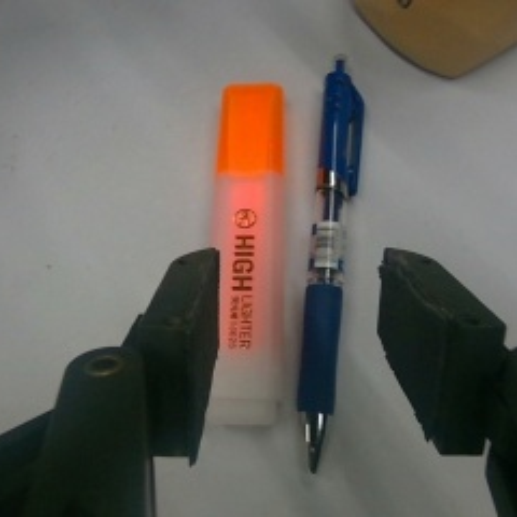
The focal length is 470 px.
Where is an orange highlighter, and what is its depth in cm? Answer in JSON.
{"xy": [246, 281], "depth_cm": 14.8}
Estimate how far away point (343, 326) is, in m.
0.15
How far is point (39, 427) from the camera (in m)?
0.06
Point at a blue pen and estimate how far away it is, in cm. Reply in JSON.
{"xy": [328, 259], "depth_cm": 15.0}
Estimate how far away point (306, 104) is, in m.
0.18
